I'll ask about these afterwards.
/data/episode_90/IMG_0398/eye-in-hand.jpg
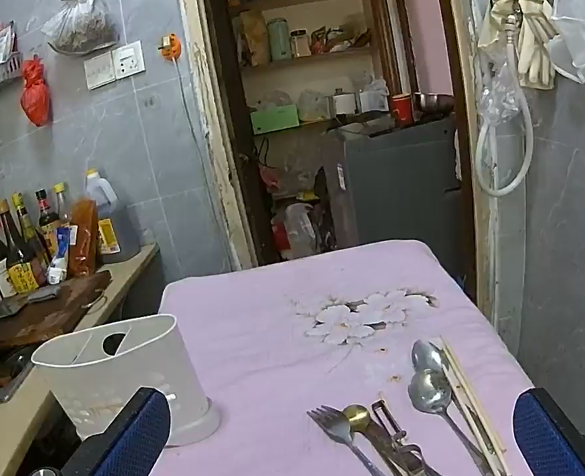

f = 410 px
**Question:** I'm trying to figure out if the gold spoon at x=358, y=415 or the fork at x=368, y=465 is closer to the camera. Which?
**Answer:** fork

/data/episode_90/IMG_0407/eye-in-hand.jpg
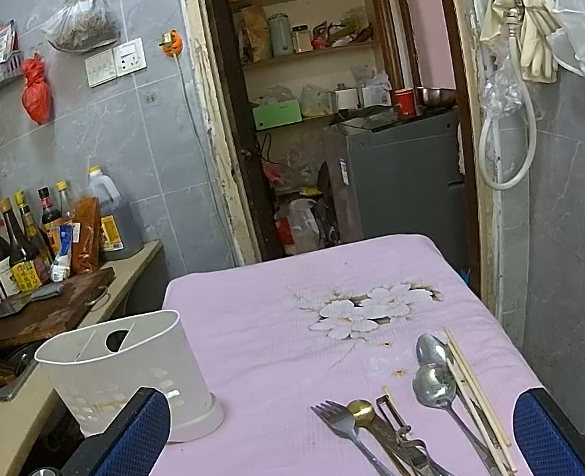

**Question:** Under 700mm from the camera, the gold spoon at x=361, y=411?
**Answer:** Yes.

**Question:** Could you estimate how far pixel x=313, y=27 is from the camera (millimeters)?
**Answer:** 2146

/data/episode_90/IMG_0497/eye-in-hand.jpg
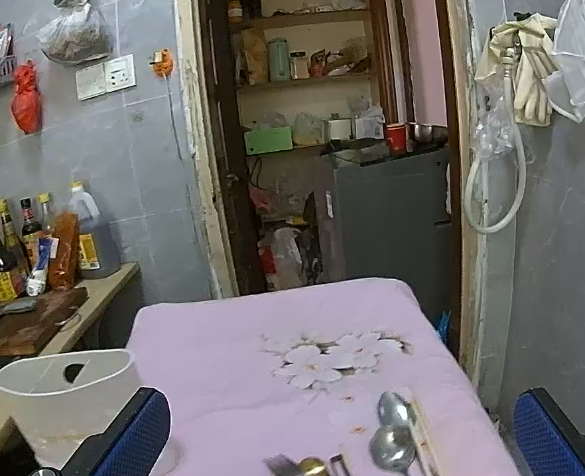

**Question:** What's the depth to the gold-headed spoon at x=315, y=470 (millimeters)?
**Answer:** 333

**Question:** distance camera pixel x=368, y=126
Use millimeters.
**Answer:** 2148

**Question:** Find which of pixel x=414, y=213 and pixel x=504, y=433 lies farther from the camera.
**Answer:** pixel x=414, y=213

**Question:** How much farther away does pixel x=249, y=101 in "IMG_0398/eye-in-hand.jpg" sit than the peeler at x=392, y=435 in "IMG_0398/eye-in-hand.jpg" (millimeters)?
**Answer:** 1917

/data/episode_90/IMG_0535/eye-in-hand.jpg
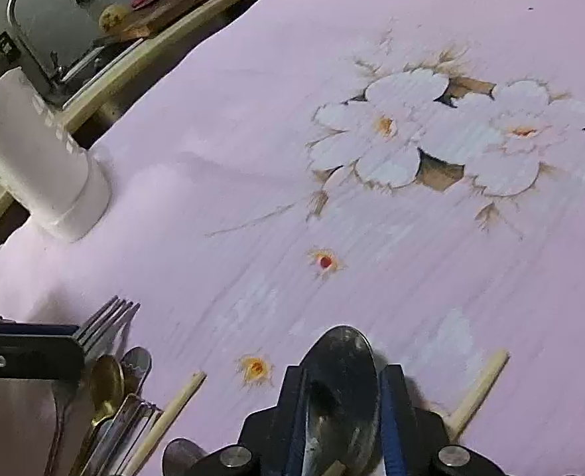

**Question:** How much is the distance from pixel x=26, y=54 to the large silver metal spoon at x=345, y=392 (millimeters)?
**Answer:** 1046

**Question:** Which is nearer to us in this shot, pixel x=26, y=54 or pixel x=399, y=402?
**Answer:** pixel x=399, y=402

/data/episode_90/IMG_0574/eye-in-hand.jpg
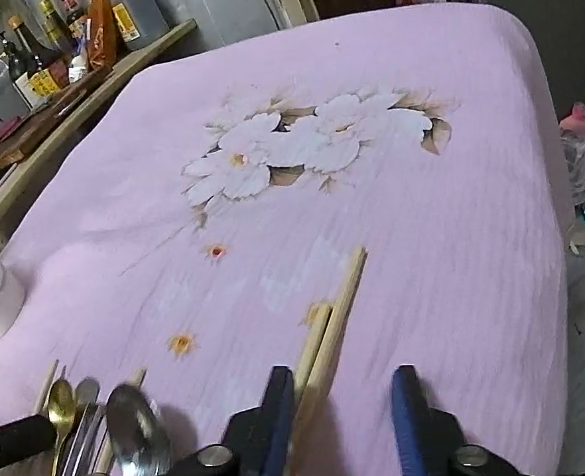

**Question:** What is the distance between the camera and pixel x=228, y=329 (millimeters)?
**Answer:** 168

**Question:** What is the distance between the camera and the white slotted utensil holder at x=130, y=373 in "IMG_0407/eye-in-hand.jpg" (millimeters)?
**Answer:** 358

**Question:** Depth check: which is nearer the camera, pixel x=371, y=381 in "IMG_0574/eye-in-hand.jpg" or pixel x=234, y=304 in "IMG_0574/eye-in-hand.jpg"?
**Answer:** pixel x=371, y=381 in "IMG_0574/eye-in-hand.jpg"

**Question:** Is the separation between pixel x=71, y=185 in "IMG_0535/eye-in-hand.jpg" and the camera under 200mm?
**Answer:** No.

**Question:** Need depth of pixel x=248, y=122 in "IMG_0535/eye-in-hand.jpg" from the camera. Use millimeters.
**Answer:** 268

